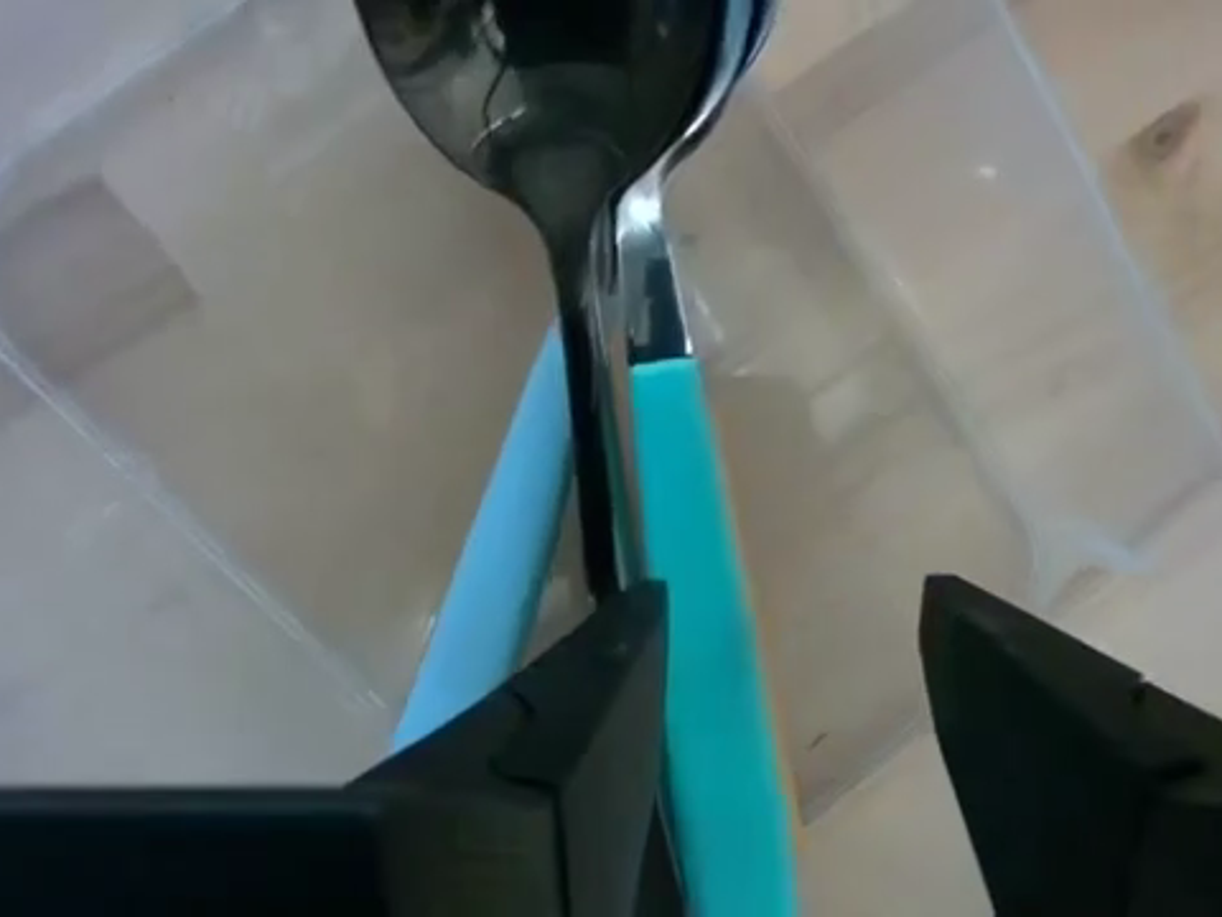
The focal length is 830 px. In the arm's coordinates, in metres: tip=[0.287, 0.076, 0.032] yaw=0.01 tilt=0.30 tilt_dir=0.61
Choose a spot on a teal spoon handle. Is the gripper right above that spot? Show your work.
Teal spoon handle: at (693, 635)
Going straight down, the gripper lands at: (718, 525)
Offset right in the image ≈ -0.013 m
Offset up in the image ≈ -0.005 m
Image right, in the arm's axes = (cos(yaw), sin(yaw)) = (cos(0.01), sin(0.01)) = (1.000, 0.010)
Image up, in the arm's axes = (-sin(yaw), cos(yaw)) = (-0.010, 1.000)
Move = offset right * image right + offset up * image up = -0.013 * (1.000, 0.010) + (-0.005) * (-0.010, 1.000) = (-0.013, -0.005) m
Target = tip + move = (0.287, 0.076) + (-0.013, -0.005) = (0.274, 0.071) m
Length of the move = sqrt((-0.013)^2 + (-0.005)^2) = 0.014 m
Lined up (within 0.02 m)? 0.014 < 0.02, so yes
